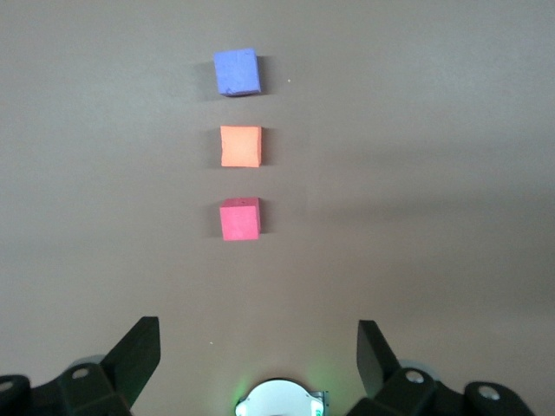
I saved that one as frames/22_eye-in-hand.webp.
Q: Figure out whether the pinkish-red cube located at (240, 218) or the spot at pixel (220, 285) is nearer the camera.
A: pinkish-red cube located at (240, 218)
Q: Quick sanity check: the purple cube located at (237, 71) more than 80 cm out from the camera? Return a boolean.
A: False
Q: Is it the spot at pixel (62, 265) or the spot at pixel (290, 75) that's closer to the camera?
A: spot at pixel (290, 75)
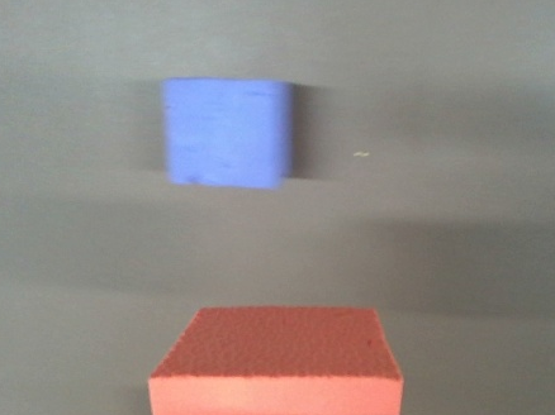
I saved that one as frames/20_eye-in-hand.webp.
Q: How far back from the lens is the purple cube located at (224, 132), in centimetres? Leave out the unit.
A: 27.2
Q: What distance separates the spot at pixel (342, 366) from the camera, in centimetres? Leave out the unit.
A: 12.1
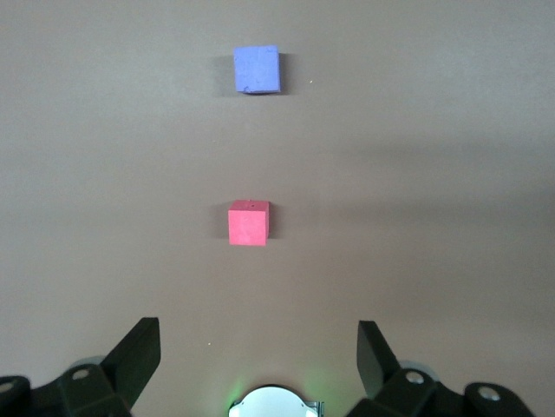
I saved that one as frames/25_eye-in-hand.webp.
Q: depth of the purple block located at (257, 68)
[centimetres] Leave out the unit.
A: 46.9
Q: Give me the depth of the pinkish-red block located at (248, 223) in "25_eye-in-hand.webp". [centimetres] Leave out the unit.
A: 53.8
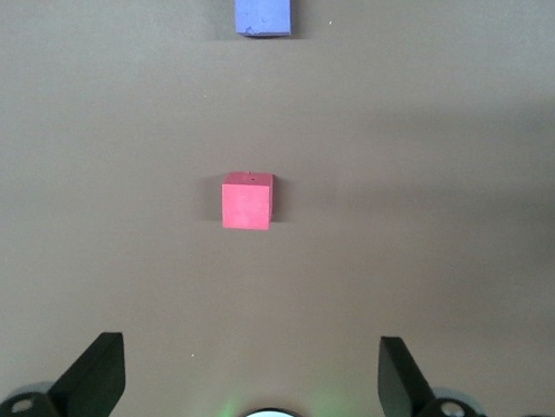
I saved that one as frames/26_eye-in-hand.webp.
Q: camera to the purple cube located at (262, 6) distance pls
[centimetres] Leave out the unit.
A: 47.2
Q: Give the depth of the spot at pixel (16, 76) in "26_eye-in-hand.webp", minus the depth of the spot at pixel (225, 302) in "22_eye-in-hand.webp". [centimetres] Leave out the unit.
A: -9.9
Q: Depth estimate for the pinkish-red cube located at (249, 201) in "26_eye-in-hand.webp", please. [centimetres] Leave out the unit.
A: 54.6
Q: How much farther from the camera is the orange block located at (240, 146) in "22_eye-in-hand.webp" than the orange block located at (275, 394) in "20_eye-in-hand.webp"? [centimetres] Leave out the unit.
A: 41.7
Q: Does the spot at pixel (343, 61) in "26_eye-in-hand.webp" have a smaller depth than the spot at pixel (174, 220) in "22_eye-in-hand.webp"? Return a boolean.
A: True
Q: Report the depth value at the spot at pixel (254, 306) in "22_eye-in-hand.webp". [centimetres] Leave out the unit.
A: 67.1
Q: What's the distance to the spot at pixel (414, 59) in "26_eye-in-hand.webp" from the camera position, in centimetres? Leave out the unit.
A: 53.6
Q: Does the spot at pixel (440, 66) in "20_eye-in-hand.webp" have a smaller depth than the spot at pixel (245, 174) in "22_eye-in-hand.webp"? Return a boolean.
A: True
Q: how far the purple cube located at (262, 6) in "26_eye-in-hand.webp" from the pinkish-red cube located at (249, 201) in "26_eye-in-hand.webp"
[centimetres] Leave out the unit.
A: 22.8
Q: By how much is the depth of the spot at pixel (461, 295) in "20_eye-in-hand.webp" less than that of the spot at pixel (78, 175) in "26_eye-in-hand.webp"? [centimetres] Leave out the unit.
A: 27.1
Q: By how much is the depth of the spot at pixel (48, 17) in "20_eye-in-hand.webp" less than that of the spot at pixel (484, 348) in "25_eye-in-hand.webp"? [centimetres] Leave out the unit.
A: 32.4
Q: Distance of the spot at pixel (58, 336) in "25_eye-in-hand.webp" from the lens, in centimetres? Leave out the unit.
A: 69.2
